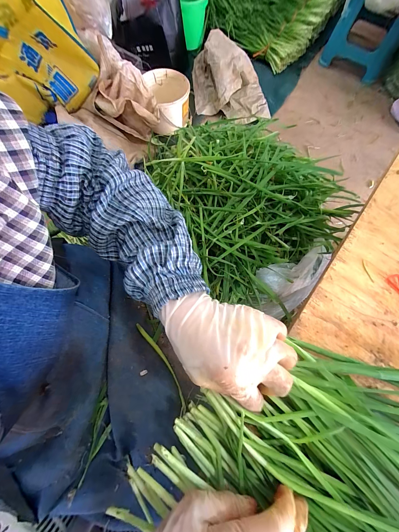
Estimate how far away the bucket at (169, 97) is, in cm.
87.0
